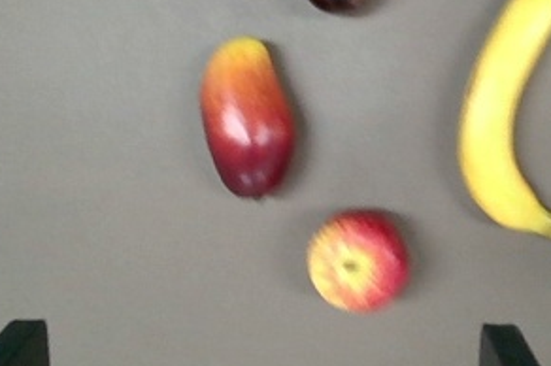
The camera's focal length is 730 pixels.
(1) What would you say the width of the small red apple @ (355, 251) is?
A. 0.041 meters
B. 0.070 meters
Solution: B.
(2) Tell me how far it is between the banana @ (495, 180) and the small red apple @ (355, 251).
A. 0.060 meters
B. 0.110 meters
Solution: B.
